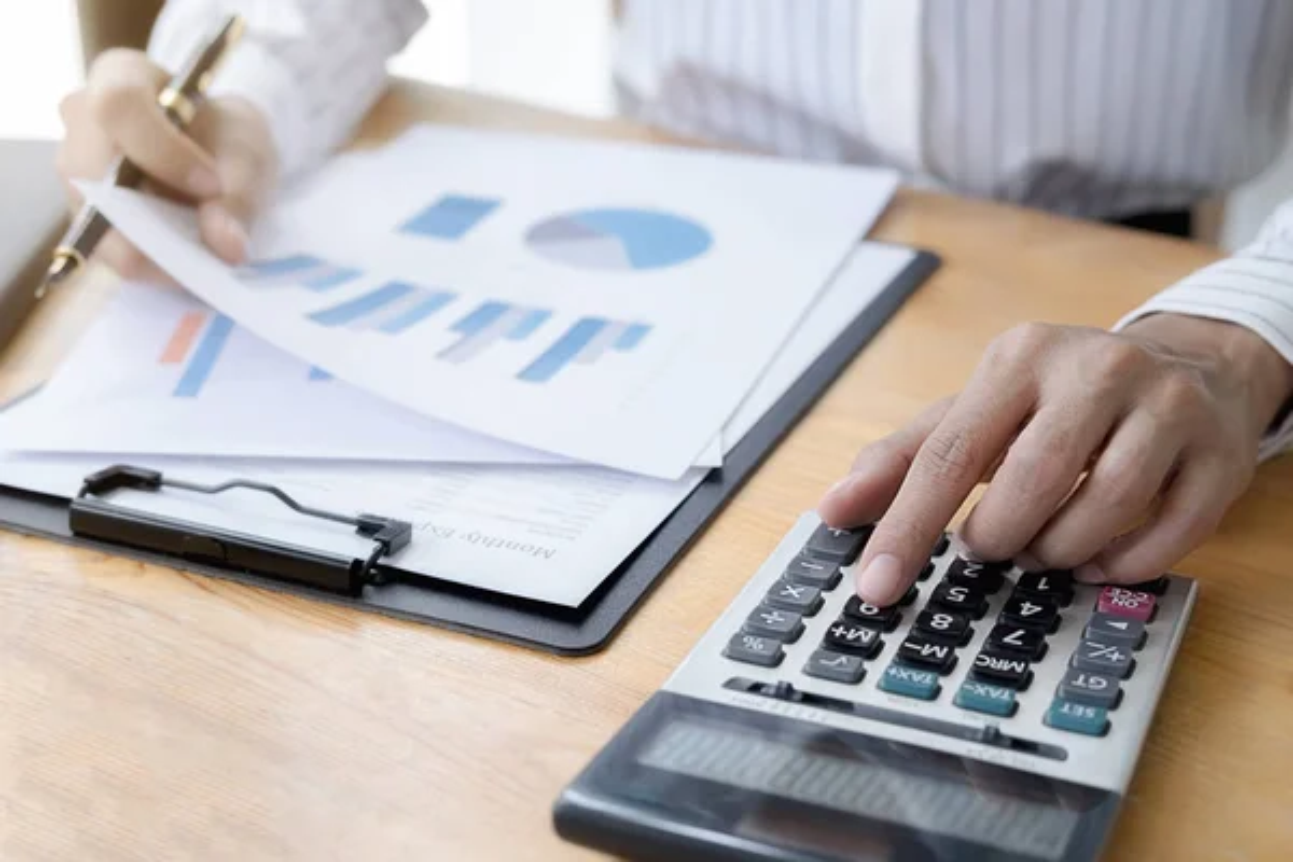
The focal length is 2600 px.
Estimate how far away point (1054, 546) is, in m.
0.845
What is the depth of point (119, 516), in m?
0.901
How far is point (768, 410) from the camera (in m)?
0.985
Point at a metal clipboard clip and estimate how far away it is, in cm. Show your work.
Location: (233, 544)
Opposite edges: (74, 505), (401, 548)
Span in the image = sqrt((401 - 74)**2 + (548 - 505)**2) = 330 px
Real span ~ 11.3 cm
Depth = focal length * real span / span in the image = 2600 * 11.3 / 330 = 89.0 cm
